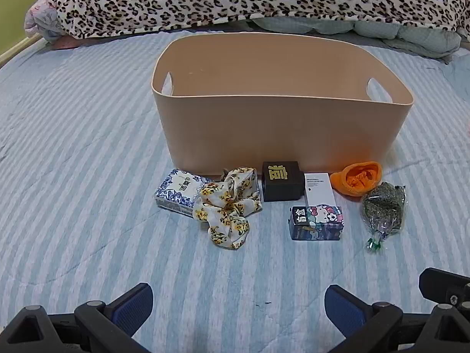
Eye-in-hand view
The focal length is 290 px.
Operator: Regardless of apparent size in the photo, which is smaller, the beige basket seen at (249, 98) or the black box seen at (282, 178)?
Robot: The black box.
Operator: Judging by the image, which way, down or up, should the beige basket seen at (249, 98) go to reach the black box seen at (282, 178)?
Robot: Down.
